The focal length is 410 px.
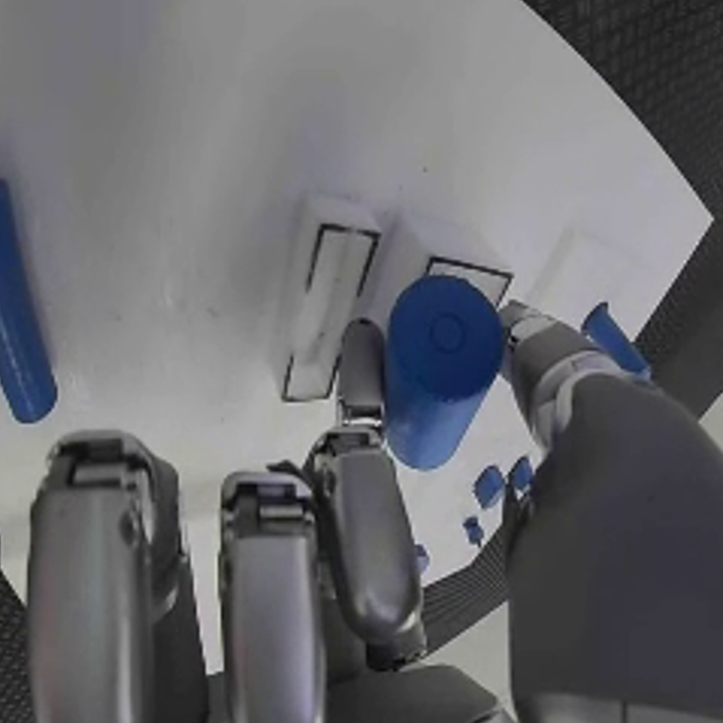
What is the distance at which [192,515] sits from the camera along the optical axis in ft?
0.555

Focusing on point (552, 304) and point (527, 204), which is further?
point (552, 304)

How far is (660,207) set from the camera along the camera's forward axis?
0.602 feet

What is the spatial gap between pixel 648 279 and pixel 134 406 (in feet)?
0.934

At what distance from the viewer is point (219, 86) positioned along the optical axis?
0.090 metres

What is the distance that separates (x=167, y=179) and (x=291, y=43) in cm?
4.0

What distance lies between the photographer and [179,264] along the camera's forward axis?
11.1cm

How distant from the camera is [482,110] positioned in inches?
4.70

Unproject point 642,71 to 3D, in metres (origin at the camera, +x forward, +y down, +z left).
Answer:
(0.131, -0.104, -0.112)

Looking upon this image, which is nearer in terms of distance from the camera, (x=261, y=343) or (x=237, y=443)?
(x=261, y=343)

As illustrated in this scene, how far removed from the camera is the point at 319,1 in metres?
0.087

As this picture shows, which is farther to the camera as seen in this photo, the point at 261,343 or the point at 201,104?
the point at 261,343

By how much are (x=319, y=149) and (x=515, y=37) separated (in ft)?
0.219

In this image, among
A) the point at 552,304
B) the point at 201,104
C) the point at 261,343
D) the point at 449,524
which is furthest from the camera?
the point at 449,524

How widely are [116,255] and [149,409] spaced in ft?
0.158

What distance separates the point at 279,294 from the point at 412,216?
0.048 metres

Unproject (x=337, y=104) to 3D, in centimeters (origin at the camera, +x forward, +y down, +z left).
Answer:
(10.4, -5.6, 0.8)

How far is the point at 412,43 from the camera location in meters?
0.100

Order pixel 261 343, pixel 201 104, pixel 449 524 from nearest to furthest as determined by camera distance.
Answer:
1. pixel 201 104
2. pixel 261 343
3. pixel 449 524

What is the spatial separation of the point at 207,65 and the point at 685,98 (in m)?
0.207

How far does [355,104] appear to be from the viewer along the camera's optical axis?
10.5 centimetres

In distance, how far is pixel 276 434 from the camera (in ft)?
0.546

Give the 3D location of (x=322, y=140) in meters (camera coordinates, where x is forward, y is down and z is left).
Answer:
(0.108, -0.049, 0.012)
